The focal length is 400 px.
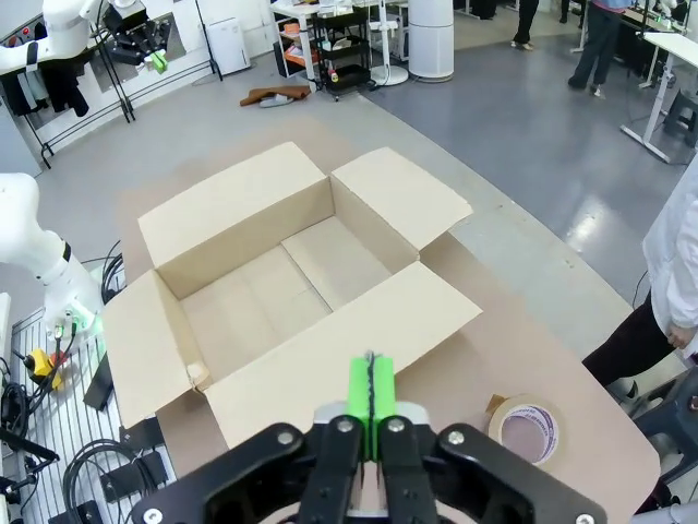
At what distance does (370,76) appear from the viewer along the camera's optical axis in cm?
309.4

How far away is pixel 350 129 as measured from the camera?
103.20 inches

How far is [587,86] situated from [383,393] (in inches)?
158.37

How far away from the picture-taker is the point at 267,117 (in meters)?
2.88

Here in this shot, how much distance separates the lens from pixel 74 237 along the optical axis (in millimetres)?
2233

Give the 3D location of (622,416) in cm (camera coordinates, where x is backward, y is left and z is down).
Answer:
(-44.5, -40.3, 21.3)

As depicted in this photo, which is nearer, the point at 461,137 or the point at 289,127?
the point at 289,127

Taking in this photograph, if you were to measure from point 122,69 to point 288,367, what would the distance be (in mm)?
4103

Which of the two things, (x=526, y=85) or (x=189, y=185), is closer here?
(x=189, y=185)

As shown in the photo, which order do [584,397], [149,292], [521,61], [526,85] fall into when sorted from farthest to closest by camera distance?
[521,61]
[526,85]
[149,292]
[584,397]

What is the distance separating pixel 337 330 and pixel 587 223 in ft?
6.39

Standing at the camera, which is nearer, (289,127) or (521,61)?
(289,127)

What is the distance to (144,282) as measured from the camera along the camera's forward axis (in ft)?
1.86

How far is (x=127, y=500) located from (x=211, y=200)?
0.60 metres

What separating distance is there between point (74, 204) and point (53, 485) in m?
2.63

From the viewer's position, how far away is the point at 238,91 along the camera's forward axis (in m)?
3.33

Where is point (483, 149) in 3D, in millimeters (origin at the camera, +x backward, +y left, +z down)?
(-2354, -880, -800)

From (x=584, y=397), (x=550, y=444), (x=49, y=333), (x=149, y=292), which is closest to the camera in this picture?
(x=550, y=444)

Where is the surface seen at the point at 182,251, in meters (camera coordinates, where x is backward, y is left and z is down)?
(-0.609, 0.278, -0.033)

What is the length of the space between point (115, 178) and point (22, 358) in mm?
2417

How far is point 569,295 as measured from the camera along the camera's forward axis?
1591mm

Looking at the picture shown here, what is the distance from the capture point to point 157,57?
55.0cm

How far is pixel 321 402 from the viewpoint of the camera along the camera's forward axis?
428 mm
